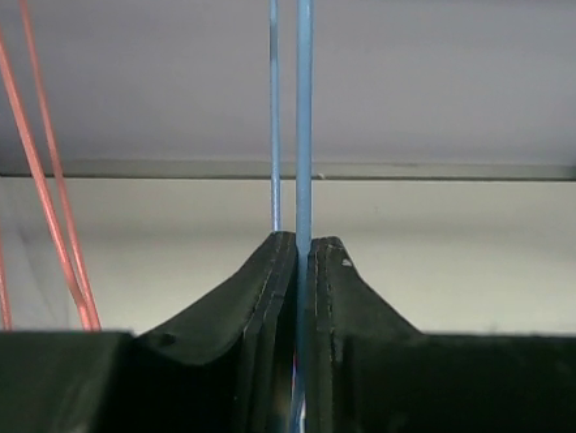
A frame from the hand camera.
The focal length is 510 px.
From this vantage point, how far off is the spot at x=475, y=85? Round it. Depth: 59 centimetres.
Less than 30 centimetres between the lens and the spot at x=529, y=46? nope
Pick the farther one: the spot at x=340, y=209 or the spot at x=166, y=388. The spot at x=340, y=209, by depth.
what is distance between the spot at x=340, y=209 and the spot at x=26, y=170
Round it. It comes to 40 centimetres.
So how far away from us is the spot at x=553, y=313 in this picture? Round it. Its depth is about 63 centimetres.
